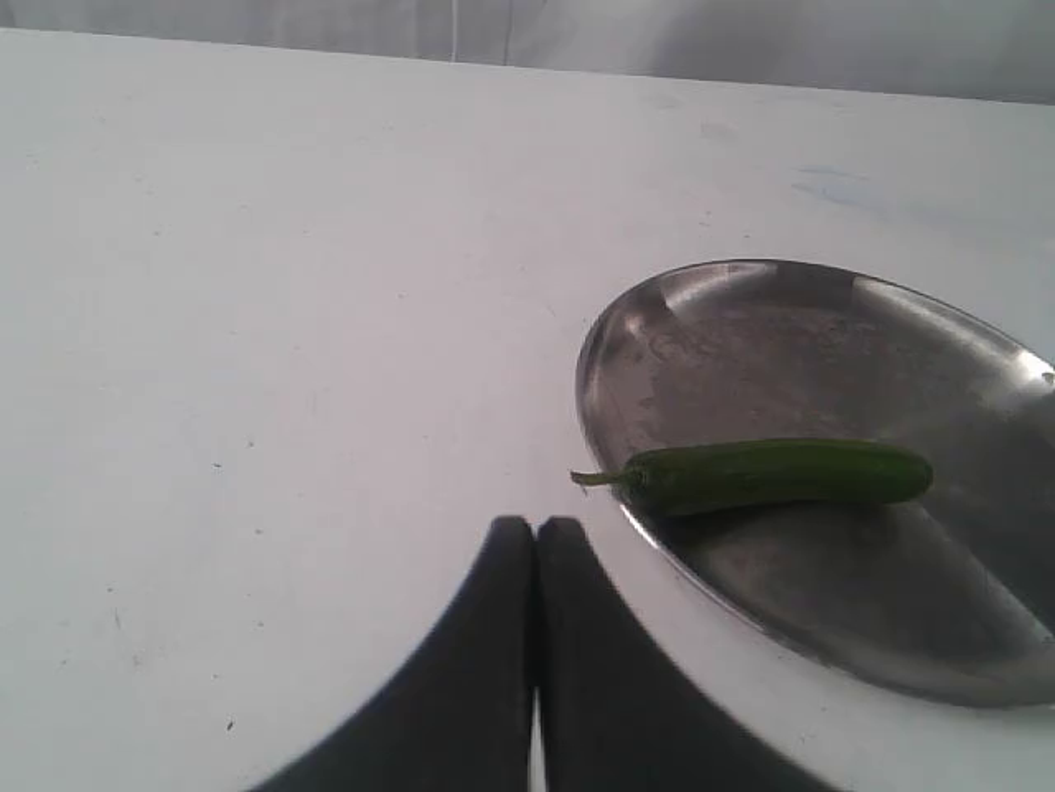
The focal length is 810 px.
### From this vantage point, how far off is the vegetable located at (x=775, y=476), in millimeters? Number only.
301

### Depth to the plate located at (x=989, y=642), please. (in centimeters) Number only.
27.7

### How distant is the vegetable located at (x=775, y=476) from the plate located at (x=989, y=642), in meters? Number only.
0.087

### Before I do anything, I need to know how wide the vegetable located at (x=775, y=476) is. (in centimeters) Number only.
2.5

